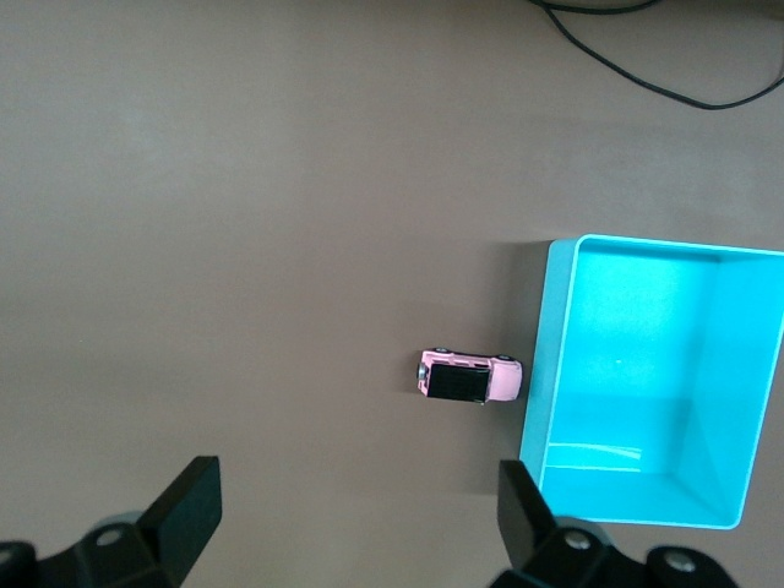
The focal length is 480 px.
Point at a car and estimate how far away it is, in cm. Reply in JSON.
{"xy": [447, 374], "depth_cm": 55.3}
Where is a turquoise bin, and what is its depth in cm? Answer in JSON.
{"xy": [659, 333], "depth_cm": 60.1}
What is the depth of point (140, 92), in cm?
52.7
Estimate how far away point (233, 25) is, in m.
0.518
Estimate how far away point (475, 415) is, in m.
0.613
